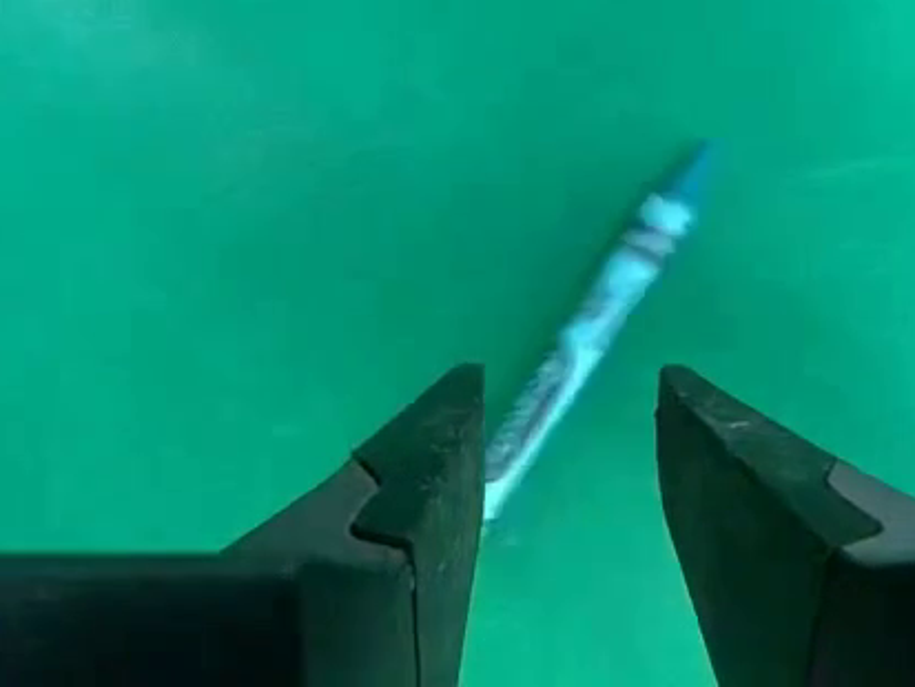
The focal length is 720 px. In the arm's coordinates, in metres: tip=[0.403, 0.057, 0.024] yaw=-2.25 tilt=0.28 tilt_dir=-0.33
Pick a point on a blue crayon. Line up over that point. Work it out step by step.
Blue crayon: pixel (661, 224)
Going straight down, the gripper lands at: (587, 370)
Offset right in the image ≈ 0.013 m
Offset up in the image ≈ 0.027 m
Image right, in the arm's axes = (cos(yaw), sin(yaw)) = (cos(-2.25), sin(-2.25)) = (-0.628, -0.778)
Image up, in the arm's axes = (-sin(yaw), cos(yaw)) = (0.778, -0.628)
Move = offset right × image right + offset up × image up = 0.013 × (-0.628, -0.778) + 0.027 × (0.778, -0.628) = (0.013, -0.027) m
Target = tip + move = (0.403, 0.057) + (0.013, -0.027) = (0.416, 0.030) m
Length of the move = √(0.013² + (-0.027)²) = 0.030 m
Lined up before the move (within 0.02 m)? 0.030 ≥ 0.02, so no
